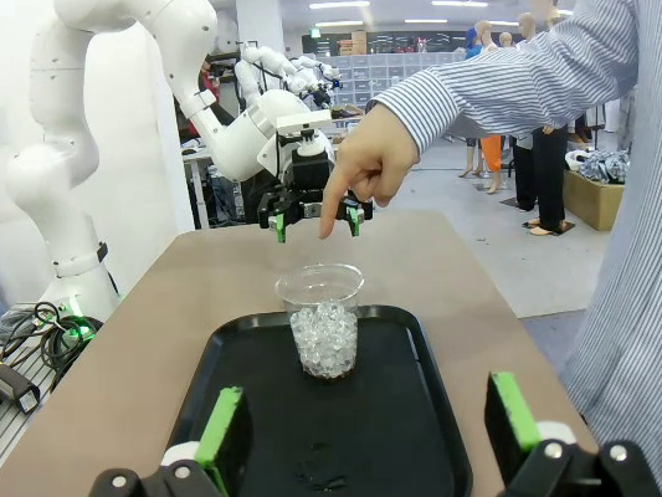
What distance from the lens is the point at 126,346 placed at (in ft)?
1.830

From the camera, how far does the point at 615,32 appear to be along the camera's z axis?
1.201 feet

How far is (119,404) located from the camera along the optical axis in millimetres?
439

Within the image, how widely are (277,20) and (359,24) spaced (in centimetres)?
108.4

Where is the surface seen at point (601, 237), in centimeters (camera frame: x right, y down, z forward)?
(205.3, -8.1, 301.9)

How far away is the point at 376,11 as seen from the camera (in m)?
5.425

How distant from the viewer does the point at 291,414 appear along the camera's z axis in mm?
411

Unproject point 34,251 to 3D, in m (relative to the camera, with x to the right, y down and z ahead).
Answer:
(-1.546, 0.016, 2.015)

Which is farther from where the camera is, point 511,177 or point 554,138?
point 511,177

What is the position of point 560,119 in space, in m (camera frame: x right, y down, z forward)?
(0.249, -0.139, 0.434)

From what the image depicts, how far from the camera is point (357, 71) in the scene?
5.692 m

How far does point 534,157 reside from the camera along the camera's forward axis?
3119 millimetres

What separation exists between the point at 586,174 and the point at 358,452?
149.08 inches

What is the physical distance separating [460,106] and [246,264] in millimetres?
488

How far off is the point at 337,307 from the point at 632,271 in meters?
0.288

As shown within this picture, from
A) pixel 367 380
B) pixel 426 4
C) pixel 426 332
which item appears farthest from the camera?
pixel 426 4

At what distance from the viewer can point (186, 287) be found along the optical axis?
71.9 cm

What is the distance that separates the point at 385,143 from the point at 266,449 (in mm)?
301

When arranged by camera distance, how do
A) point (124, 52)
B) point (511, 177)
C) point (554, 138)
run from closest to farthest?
point (124, 52) < point (554, 138) < point (511, 177)

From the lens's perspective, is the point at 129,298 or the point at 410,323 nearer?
the point at 410,323

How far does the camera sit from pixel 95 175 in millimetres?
1771

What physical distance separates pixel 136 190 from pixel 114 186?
0.327ft

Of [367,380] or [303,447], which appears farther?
[367,380]
